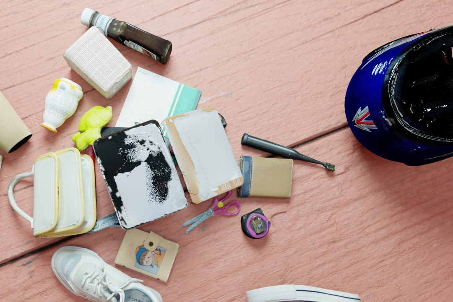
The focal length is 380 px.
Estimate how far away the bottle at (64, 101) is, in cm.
78.5
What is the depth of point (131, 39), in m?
0.781
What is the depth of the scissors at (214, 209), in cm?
81.3
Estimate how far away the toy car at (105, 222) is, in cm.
77.4
